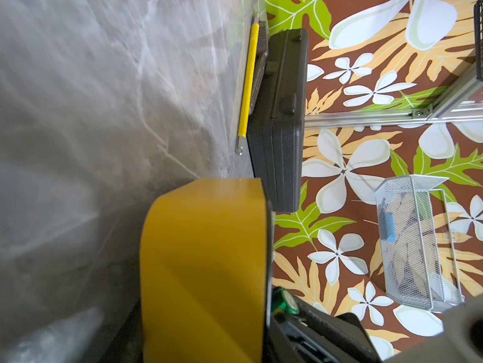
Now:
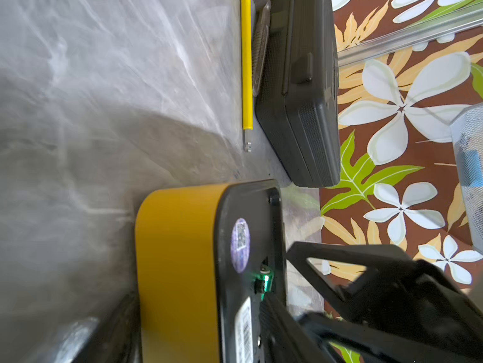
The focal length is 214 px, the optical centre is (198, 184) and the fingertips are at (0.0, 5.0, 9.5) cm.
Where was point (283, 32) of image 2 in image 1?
[274, 76]
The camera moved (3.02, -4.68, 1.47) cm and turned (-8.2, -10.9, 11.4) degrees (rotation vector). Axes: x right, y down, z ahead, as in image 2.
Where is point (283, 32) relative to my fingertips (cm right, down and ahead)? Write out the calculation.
In image 1: (274, 76)
Lens distortion: small
Without the rotation = (274, 76) rotated by (8.2, 10.9, -11.4) degrees = (302, 2)
Shift in y = 2 − 32 = -30 px
Pixels from centre = 2 − 184 = -182 px
Depth = (focal length × move down − pixels from centre × move ahead) ÷ shift = (214 × (-4.68) − (-182) × 1.47) ÷ (-30) = (-1001.52 − (-267.54)) ÷ (-30) = -733.98 ÷ (-30) = 24.5 cm
Right of the camera ≈ 9.7 cm
Down from the camera ≈ -16.3 cm
Offset = (right, down, depth) − fingertips = (9.7, -16.3, 24.5) − (0.0, 5.0, 9.5) = (9.7, -21.3, 15.0) cm
Between the fingers? no
